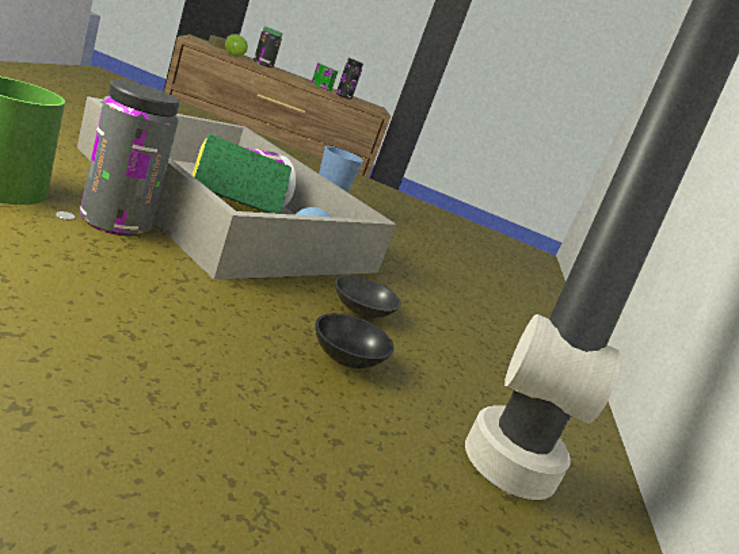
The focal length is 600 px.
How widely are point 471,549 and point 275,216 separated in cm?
39.8

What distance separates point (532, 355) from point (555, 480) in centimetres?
10.9

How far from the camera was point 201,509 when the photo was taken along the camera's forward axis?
1.216 feet

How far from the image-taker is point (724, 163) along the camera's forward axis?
664 mm

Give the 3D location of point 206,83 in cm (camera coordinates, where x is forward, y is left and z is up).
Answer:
(199.6, 53.3, 63.7)

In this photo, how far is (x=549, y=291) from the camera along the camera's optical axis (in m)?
1.059

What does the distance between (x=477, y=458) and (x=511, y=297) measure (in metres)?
0.492

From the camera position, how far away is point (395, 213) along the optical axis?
1.173m

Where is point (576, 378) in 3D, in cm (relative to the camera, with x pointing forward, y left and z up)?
(45.5, -15.8, -7.7)

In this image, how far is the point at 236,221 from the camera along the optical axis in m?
0.630

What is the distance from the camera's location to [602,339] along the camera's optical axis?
0.464 meters

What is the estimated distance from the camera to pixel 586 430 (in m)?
0.634

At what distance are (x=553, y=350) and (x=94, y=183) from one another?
489 millimetres

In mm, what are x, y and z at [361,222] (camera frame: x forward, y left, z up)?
(763, 10, 69)

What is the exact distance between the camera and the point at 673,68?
0.457 meters

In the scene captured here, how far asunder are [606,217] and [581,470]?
245 mm

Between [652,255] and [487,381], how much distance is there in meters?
0.301

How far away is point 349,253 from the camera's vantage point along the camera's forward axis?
0.778 metres
